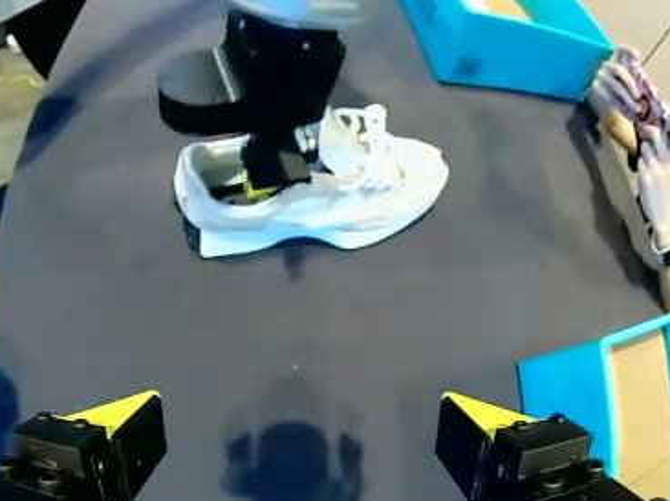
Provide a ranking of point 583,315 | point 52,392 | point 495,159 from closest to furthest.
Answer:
1. point 52,392
2. point 583,315
3. point 495,159

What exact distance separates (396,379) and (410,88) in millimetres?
398

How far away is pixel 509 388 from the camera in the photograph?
1.238 feet

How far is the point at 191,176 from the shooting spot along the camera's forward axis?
30.4 cm

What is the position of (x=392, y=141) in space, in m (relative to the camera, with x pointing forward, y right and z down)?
(0.391, 0.061, -0.114)

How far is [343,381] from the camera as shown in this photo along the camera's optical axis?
366 mm

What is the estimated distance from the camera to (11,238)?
0.376 m

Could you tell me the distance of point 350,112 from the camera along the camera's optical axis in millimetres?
361

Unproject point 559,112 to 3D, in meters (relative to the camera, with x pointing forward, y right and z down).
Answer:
(0.552, 0.389, -0.236)

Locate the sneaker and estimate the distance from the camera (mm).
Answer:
(313,202), 345 mm

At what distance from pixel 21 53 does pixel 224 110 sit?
2457 millimetres

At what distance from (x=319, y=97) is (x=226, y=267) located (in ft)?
0.725

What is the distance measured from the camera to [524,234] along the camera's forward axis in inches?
17.73

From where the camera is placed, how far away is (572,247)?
453mm

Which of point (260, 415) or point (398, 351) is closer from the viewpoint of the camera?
point (260, 415)

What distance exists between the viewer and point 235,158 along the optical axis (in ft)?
1.205

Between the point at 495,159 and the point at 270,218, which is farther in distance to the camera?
the point at 495,159

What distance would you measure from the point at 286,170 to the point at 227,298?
18.1 centimetres
